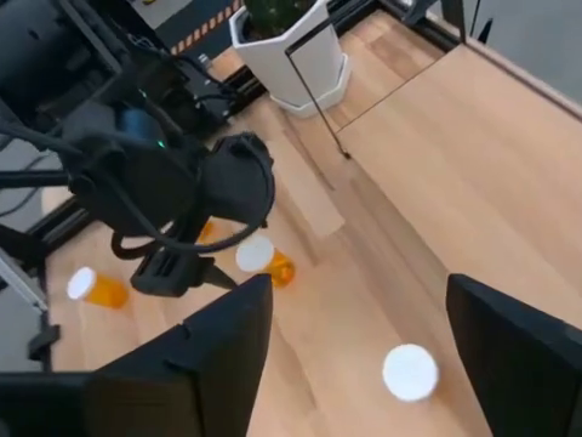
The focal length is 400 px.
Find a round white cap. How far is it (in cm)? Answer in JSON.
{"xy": [83, 279], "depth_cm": 53.3}
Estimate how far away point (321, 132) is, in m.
0.58
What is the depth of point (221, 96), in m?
0.65
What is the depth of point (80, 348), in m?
0.56
